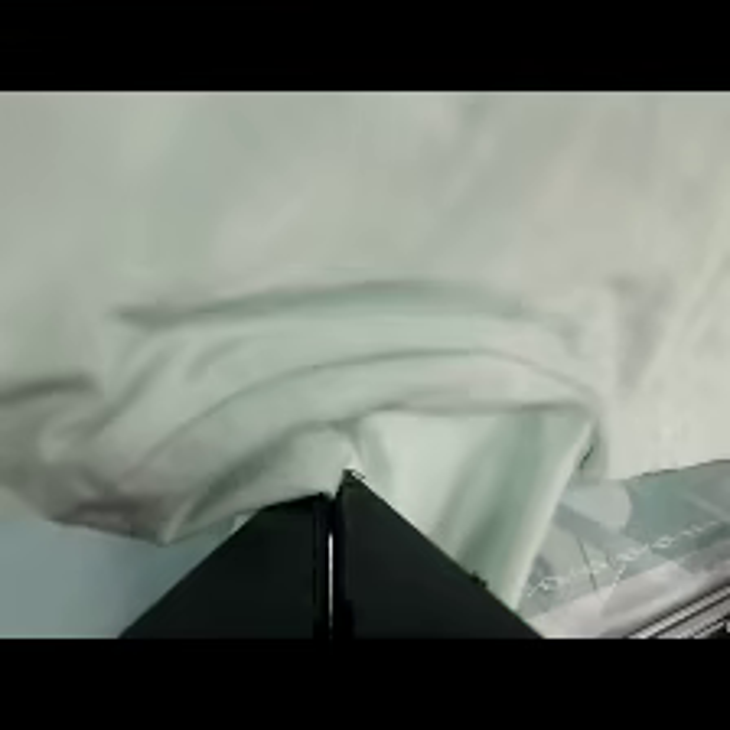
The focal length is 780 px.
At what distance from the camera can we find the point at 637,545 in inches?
15.84

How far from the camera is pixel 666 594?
0.475 meters

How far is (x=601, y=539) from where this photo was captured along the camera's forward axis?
14.50 inches

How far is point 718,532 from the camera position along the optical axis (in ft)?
1.573

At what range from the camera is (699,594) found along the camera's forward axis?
0.518 metres

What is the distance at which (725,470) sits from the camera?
431 mm

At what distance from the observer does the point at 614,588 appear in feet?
1.348
